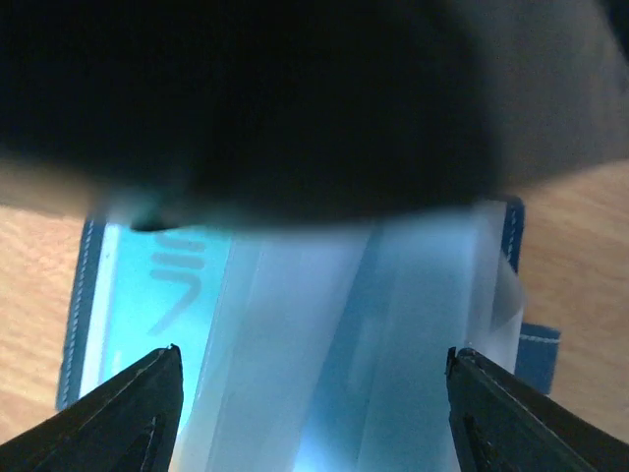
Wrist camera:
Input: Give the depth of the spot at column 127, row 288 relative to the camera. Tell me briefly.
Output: 14.0cm, roughly.
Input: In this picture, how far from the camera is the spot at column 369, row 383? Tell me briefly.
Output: 12.9cm or so.
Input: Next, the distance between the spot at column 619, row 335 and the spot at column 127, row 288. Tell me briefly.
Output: Roughly 16.8cm.
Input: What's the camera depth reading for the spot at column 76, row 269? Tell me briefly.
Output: Roughly 14.8cm.
